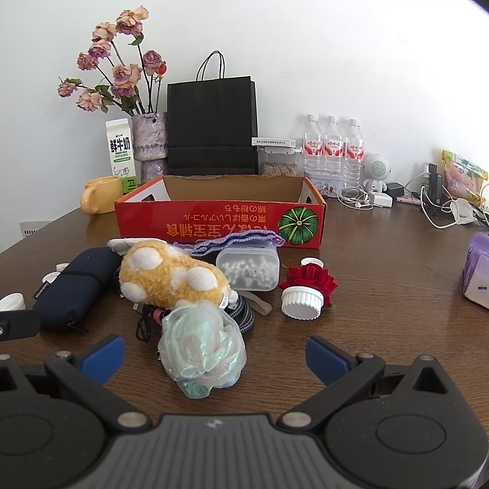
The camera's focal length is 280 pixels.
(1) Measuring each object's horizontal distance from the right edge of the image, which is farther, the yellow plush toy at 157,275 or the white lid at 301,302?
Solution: the yellow plush toy
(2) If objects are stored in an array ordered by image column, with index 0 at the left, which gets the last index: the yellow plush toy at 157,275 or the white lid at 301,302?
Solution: the white lid
